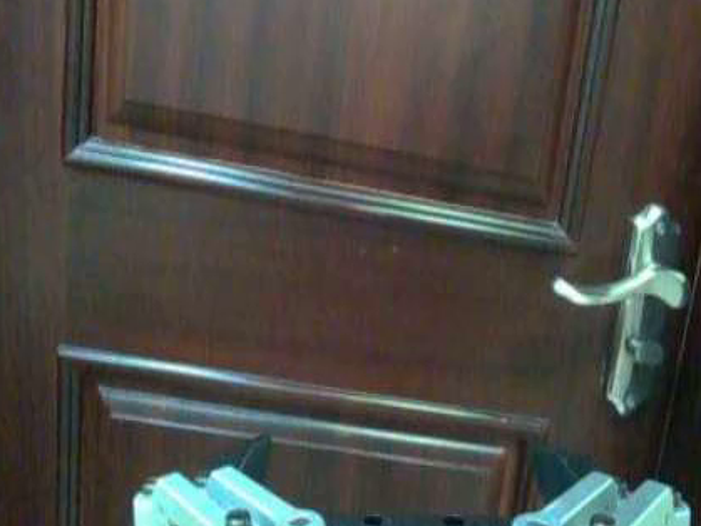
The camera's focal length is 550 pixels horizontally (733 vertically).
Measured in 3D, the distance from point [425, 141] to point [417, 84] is 1.5 in.
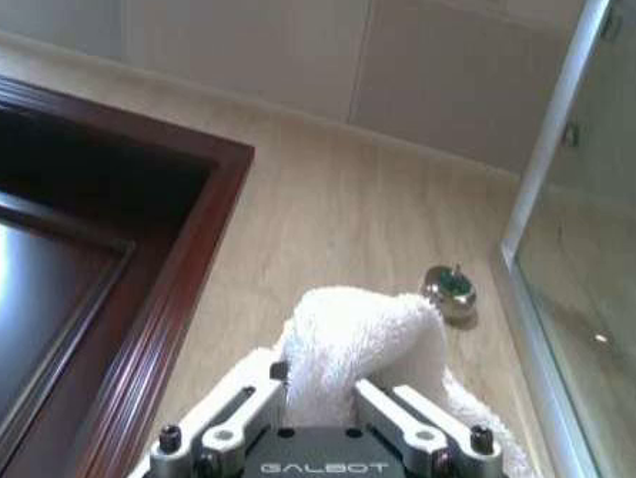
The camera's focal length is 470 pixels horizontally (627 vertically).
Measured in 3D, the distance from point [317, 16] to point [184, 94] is 15.0 in.
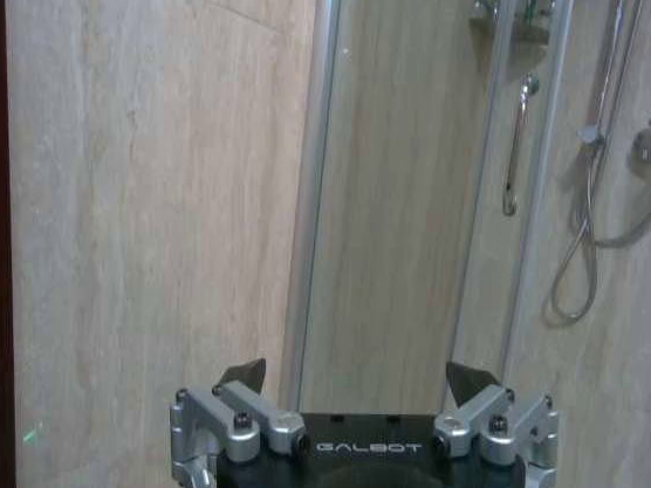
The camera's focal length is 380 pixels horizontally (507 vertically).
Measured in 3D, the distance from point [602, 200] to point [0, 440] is 56.9 in.
